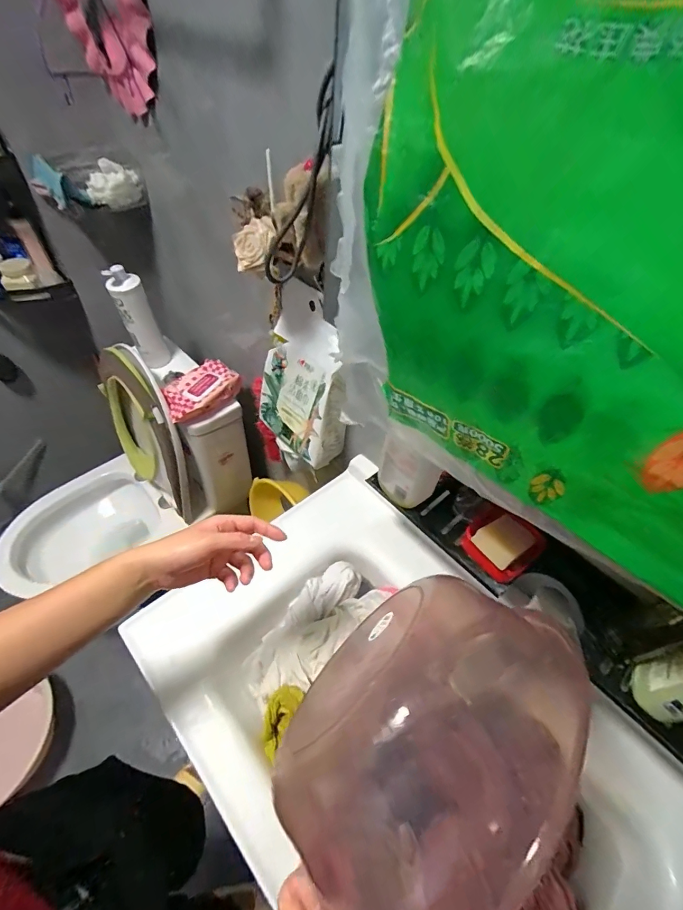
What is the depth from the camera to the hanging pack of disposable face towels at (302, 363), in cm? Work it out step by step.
Edges: (295, 278), (304, 462)
True size across the line of sight: about 36.5 cm
Apparent size = sqrt((304 - 295)^2 + (462 - 278)^2) = 184 px
Focal length: about 390 px
Distance from the camera = focal length * true size / apparent size = 390 * 36.5 / 184 = 77.4 cm
